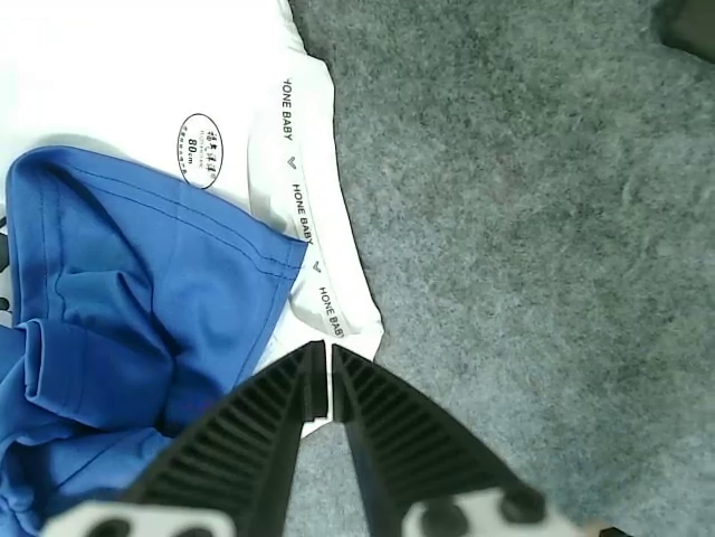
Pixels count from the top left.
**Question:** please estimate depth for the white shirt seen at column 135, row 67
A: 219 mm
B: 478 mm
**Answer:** A

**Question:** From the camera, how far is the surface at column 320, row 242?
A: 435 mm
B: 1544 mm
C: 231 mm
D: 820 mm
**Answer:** C

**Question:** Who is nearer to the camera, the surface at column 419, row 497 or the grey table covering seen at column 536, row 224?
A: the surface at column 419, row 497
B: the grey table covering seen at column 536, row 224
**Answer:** A

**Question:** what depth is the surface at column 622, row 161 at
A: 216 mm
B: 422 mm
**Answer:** A

